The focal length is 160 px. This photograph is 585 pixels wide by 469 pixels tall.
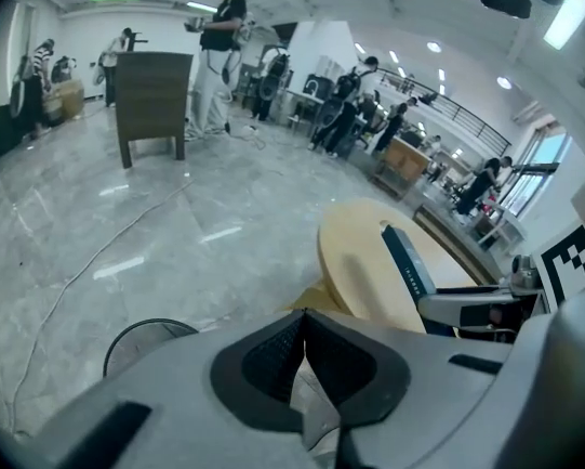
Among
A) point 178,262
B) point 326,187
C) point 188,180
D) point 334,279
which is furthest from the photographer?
point 326,187

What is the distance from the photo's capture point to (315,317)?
0.304 ft

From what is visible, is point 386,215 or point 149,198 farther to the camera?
point 149,198

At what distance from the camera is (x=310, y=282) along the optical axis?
2.425 feet

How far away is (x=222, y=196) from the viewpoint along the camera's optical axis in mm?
931

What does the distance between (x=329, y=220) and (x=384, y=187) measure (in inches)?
96.12

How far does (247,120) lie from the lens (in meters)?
2.47

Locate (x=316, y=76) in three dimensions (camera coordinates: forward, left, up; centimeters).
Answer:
(252.0, -45.6, 321.7)

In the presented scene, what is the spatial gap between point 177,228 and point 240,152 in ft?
3.58

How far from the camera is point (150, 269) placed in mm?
515

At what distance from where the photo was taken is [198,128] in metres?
1.35

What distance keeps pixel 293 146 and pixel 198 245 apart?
6.522 ft

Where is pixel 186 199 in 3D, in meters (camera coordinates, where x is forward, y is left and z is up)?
(0.812, 0.586, 0.187)

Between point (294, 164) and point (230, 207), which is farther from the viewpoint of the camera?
point (294, 164)

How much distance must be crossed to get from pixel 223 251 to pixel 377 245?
2.006 ft

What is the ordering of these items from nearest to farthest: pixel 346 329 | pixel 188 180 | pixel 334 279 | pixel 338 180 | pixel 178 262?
pixel 346 329 → pixel 334 279 → pixel 178 262 → pixel 188 180 → pixel 338 180

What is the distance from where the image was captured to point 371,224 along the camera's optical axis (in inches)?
14.04

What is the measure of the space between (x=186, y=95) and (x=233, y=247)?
3.313 ft

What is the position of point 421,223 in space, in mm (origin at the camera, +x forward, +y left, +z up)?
(1724, -1603, 126)

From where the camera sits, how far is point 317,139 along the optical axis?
2.28 metres

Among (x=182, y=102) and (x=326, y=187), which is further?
(x=326, y=187)

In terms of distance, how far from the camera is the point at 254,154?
1.52 m

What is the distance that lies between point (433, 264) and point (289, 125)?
3.81 metres
